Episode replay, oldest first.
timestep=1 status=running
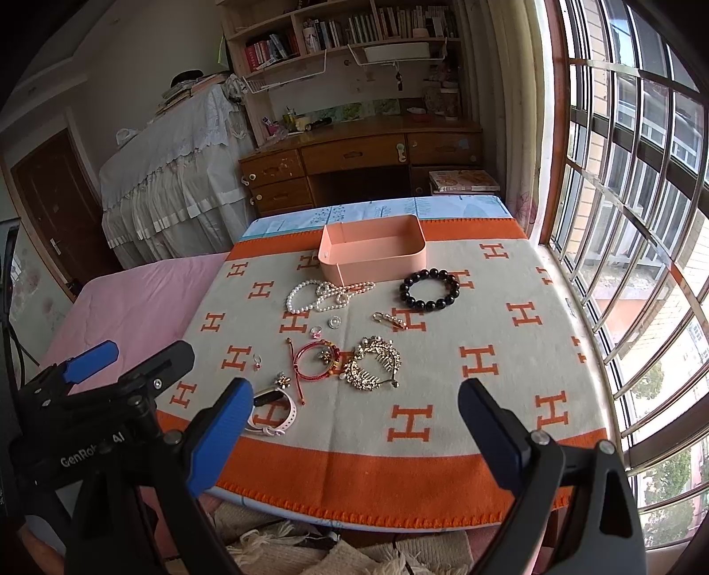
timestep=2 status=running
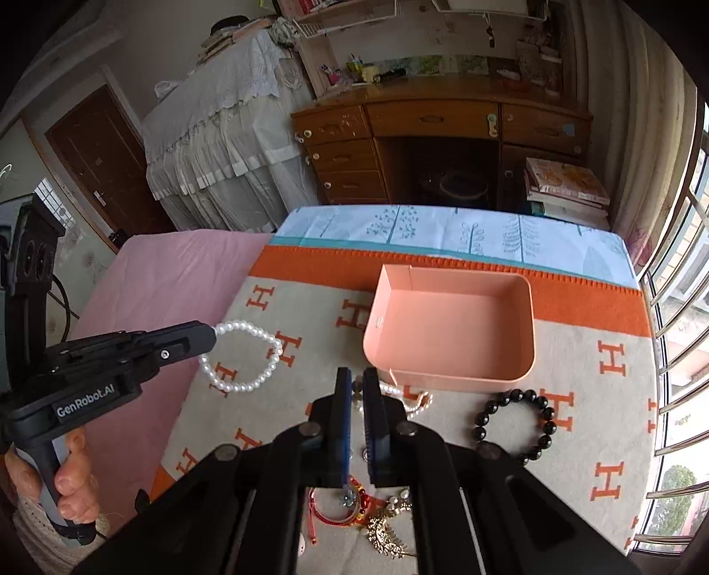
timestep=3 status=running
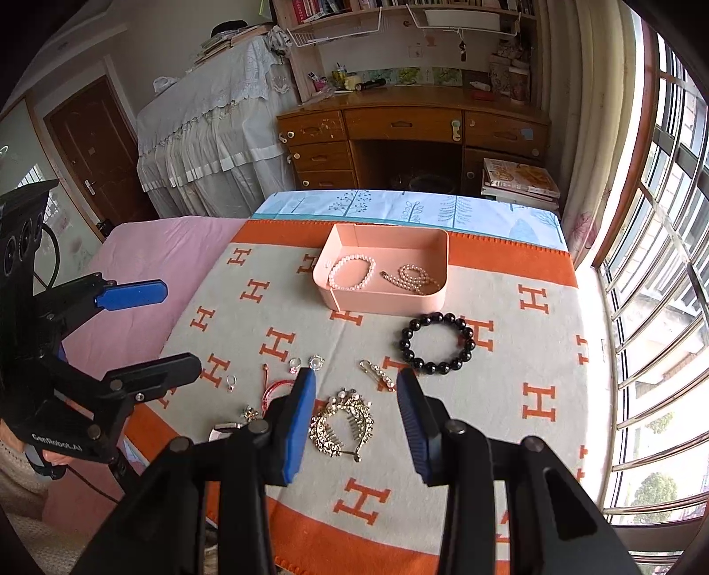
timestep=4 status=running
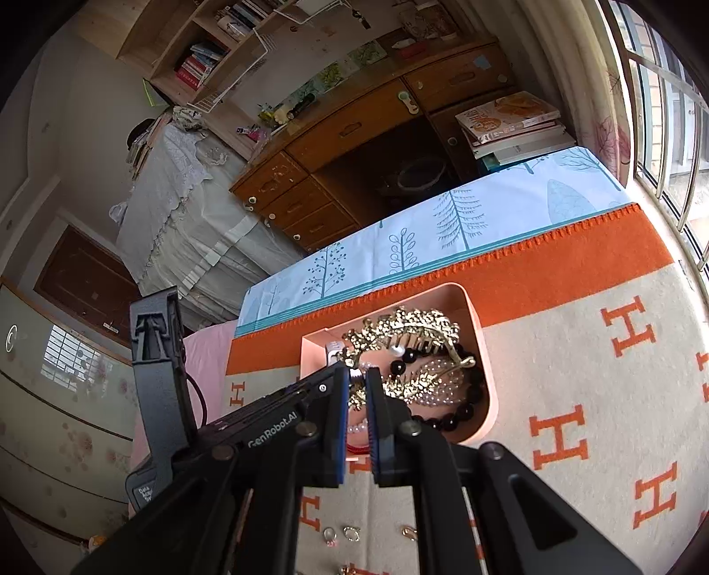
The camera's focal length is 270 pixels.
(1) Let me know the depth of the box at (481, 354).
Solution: ~17.2 cm.
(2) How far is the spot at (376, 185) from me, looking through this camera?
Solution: ~122.7 cm.
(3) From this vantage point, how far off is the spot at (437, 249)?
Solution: ~29.8 cm.
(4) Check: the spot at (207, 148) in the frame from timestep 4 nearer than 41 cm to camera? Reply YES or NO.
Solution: NO.
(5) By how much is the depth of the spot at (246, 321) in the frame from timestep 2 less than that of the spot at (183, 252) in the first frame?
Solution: 107.5 cm.
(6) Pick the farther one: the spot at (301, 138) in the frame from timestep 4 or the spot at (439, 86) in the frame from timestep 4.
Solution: The spot at (301, 138) in the frame from timestep 4.
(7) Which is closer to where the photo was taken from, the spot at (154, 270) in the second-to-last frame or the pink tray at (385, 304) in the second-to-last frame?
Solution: The pink tray at (385, 304) in the second-to-last frame.
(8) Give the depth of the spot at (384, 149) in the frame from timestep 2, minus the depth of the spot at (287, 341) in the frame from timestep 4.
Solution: 63.0 cm.
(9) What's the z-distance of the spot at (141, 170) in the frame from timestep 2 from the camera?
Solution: ~204.6 cm.
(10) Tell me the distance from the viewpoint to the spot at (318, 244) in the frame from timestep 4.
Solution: ~131.5 cm.
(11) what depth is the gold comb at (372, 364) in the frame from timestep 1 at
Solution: ~33.8 cm.
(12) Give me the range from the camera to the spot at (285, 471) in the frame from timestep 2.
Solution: ~5.9 cm.
